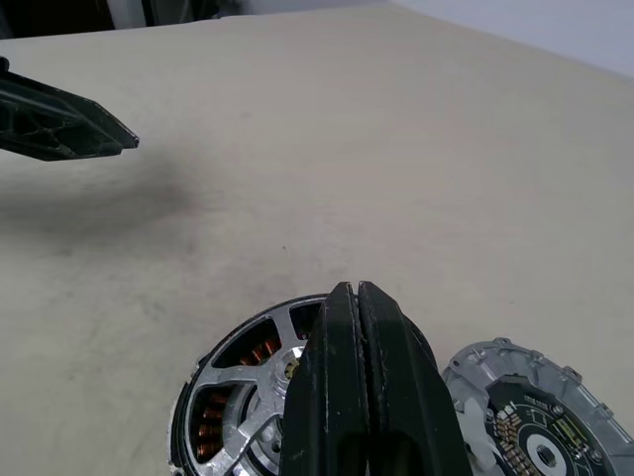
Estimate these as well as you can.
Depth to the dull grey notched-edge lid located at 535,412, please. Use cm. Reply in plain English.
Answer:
Measured from the camera, the dull grey notched-edge lid located at 535,412 is 13.9 centimeters away.
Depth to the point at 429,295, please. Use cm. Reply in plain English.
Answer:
Measured from the camera, the point at 429,295 is 19.9 centimeters away.
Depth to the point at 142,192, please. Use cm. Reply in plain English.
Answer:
Measured from the camera, the point at 142,192 is 26.6 centimeters away.
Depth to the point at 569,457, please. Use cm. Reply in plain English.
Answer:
Measured from the camera, the point at 569,457 is 13.0 centimeters away.
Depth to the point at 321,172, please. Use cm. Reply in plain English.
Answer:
Measured from the camera, the point at 321,172 is 28.7 centimeters away.
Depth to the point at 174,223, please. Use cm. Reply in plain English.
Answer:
Measured from the camera, the point at 174,223 is 24.1 centimeters away.
